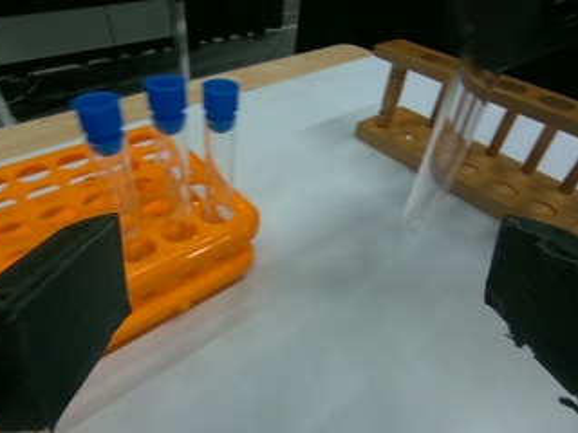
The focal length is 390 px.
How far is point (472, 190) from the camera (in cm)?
29.9
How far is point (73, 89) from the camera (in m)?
1.775
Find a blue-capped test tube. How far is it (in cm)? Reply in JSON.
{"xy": [219, 87], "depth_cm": 16.6}
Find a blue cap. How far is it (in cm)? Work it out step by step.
Pixel: (98, 105)
Opposite edges: (93, 92), (103, 155)
Size in the image = sqrt((103 - 93)^2 + (155 - 92)^2) = 64 px
Real size: about 2.3 cm
Depth = focal length * real size / size in the image = 390 * 2.3 / 64 = 14.0 cm
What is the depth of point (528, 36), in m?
0.110
